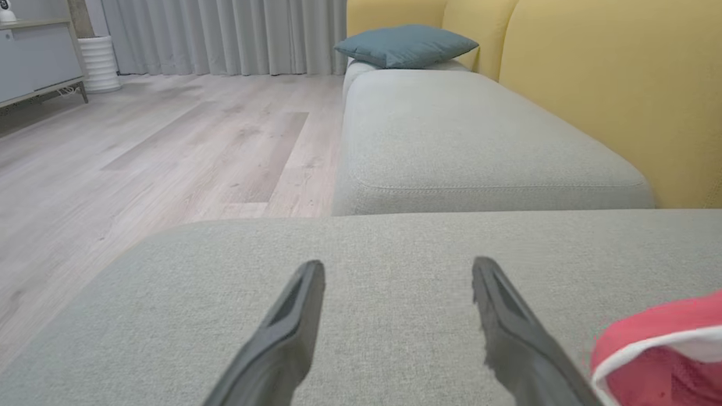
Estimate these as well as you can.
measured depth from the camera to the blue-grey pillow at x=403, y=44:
1.6 m
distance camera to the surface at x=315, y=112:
2.4 m
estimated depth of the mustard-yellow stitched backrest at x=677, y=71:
0.6 m
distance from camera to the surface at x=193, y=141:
1.9 m
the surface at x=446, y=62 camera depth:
1.8 m
